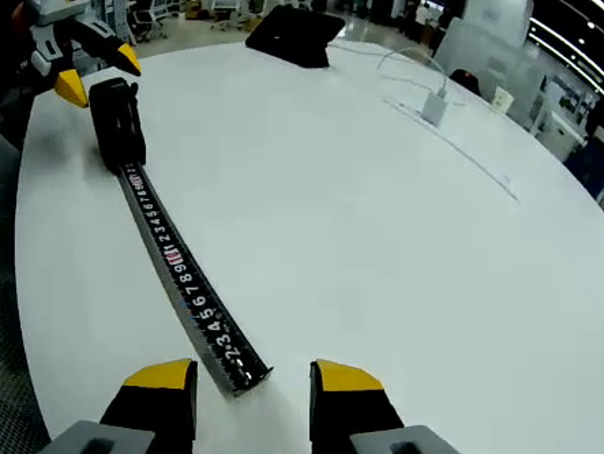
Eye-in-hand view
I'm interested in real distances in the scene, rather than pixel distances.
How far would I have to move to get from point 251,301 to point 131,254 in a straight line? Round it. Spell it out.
ten centimetres
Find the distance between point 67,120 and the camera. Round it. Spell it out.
twenty-nine centimetres
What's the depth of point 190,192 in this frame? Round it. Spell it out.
twenty-four centimetres
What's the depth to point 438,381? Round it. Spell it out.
seventeen centimetres
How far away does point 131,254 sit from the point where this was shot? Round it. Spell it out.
nineteen centimetres
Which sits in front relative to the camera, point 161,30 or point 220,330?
point 220,330
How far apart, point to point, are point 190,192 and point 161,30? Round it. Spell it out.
three hundred eighty-nine centimetres
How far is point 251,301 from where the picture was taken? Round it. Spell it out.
nineteen centimetres
